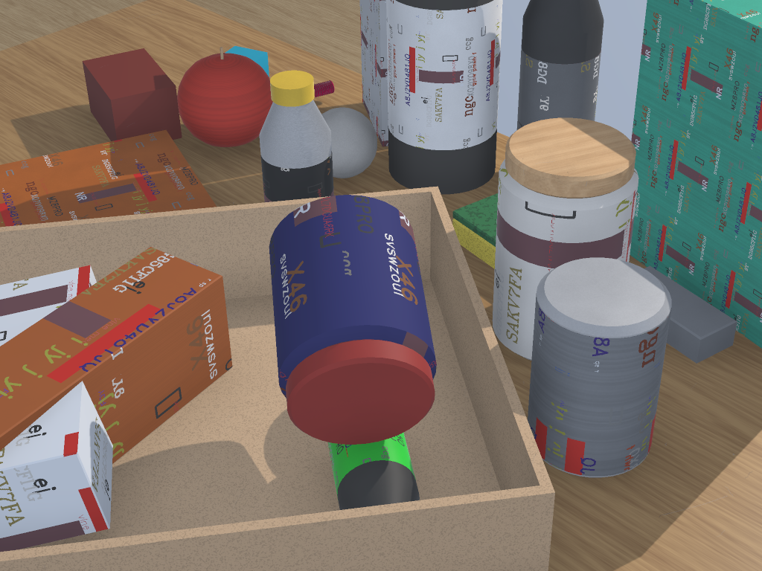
Operator: Need the camera-distance difference: the block at pixel x=132, y=95 minus the can at pixel x=597, y=365. Use mm. Digits only.
Robot: 362
Operator: From the can at pixel x=597, y=365, how far is the ball at pixel x=350, y=141? Use mm. Digits only.
Robot: 370
Operator: As seen in the photo, which lies farther from the camera: the ball at pixel x=350, y=141 or the jar at pixel x=557, y=212?
Robot: ball
Operator: I'd like to know which is nearer the camera: point x=108, y=308 or point x=637, y=244.
Robot: point x=108, y=308
